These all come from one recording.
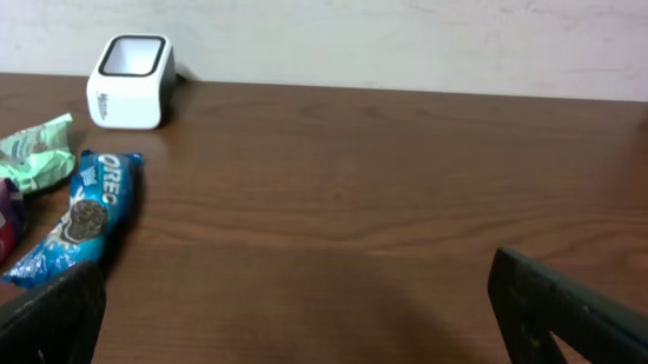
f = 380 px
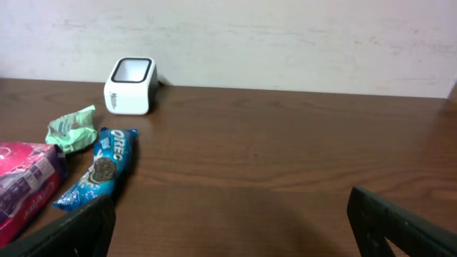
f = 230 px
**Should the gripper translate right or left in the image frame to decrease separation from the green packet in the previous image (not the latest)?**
left

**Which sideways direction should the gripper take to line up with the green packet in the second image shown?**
left

